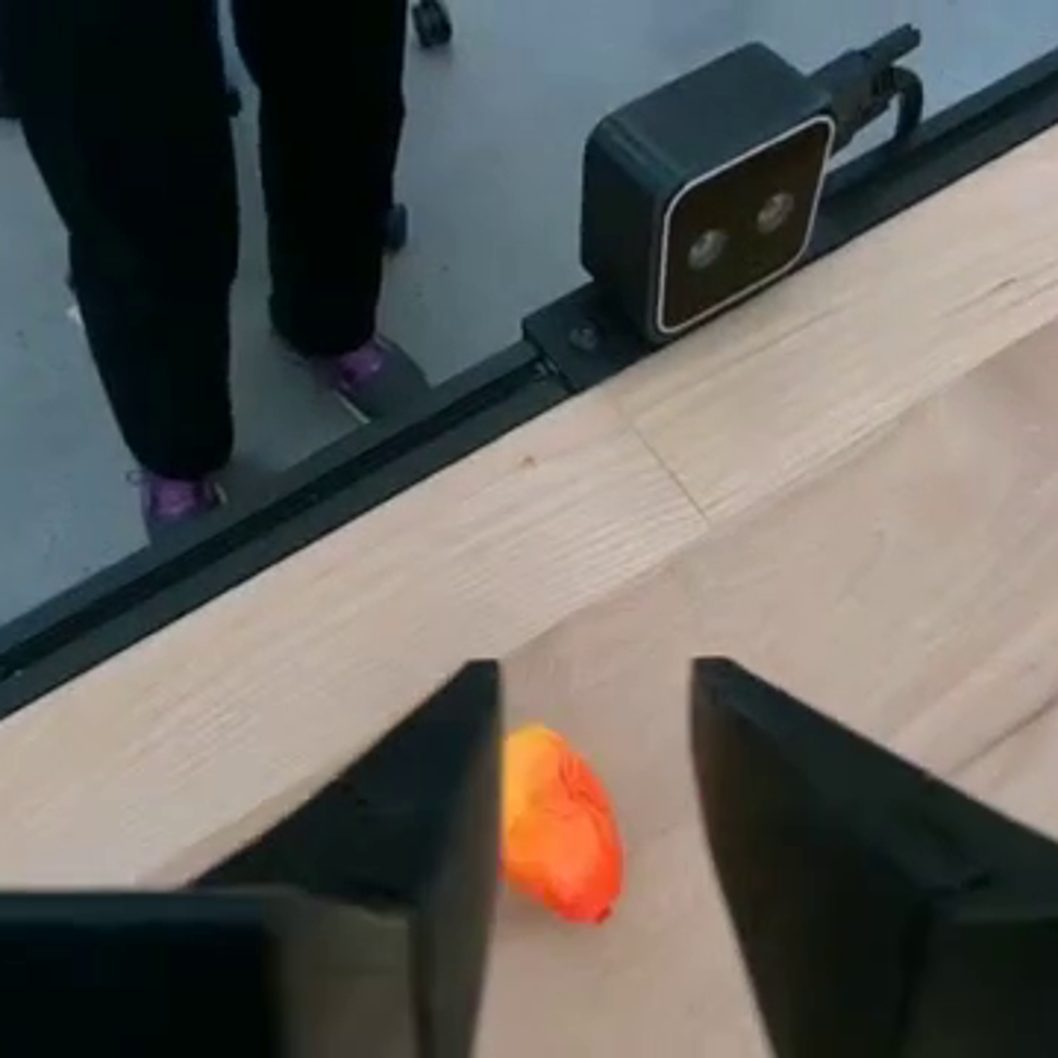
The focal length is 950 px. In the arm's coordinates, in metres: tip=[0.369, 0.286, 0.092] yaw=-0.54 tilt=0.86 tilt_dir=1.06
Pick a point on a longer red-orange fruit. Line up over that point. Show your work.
Longer red-orange fruit: pixel (565, 865)
Spot straight below the gripper: (576, 809)
Error right in the picture: about -0.002 m
Error up in the picture: about -0.008 m
Picture right, in the arm's axes = (cos(yaw), sin(yaw)) = (cos(-0.54), sin(-0.54)) = (0.858, -0.514)
Picture up, in the arm's axes = (-sin(yaw), cos(yaw)) = (0.514, 0.858)
Move = error right * picture right + error up * picture up = -0.002 * (0.858, -0.514) + (-0.008) * (0.514, 0.858) = (-0.006, -0.006) m
Target = tip + move = (0.369, 0.286) + (-0.006, -0.006) = (0.363, 0.280) m
Length of the move = sqrt((-0.006)^2 + (-0.006)^2) = 0.008 m
Lined up to begin with (within 0.02 m)? 0.008 < 0.02, so yes
